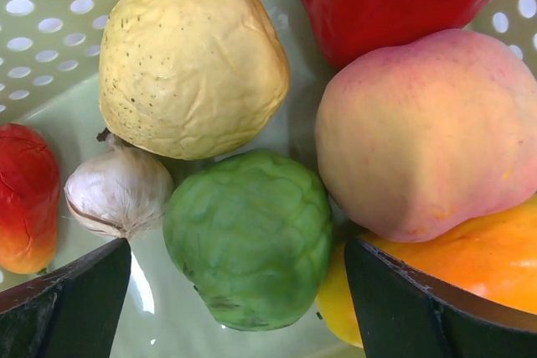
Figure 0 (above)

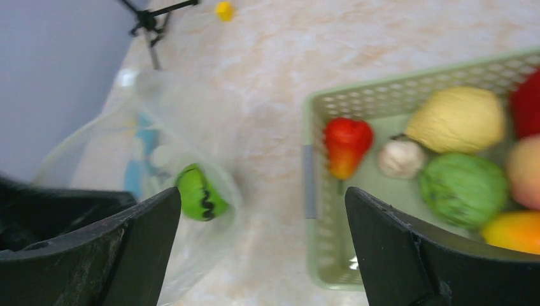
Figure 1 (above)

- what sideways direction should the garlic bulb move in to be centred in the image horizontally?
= left
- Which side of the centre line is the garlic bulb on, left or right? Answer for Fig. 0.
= left
